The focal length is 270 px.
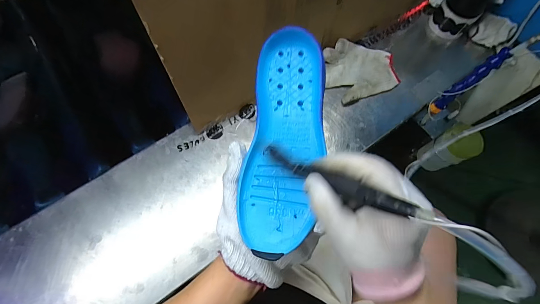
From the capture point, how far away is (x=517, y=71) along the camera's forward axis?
1.998ft

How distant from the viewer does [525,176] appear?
1028 millimetres

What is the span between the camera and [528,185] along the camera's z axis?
1.026m

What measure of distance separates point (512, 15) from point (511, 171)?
0.772 m

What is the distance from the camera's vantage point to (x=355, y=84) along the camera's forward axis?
1.787 feet

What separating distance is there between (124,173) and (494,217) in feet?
4.444

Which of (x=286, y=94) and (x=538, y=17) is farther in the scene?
(x=538, y=17)

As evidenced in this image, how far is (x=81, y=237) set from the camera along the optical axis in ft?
1.502

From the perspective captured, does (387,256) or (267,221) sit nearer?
(387,256)

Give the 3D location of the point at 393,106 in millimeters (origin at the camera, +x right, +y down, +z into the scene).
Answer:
(249, -91, 551)

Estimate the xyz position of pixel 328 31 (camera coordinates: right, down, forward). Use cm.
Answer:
(10.4, -21.4, 48.7)

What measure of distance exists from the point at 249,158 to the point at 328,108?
1.022 ft

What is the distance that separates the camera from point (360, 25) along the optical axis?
21.25 inches

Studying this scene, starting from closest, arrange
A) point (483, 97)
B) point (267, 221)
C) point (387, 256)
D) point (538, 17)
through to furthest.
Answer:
point (387, 256) < point (267, 221) < point (538, 17) < point (483, 97)

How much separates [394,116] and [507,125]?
2.617ft

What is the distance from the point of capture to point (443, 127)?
60.2 centimetres

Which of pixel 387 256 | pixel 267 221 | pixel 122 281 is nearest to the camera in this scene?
pixel 387 256

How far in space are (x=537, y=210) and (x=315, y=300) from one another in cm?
115.1

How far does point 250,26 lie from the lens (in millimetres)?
357

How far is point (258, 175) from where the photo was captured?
0.285 meters

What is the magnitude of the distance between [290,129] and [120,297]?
0.387m

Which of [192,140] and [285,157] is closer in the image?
[285,157]

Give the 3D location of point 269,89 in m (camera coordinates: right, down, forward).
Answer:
(0.000, -0.067, 0.294)
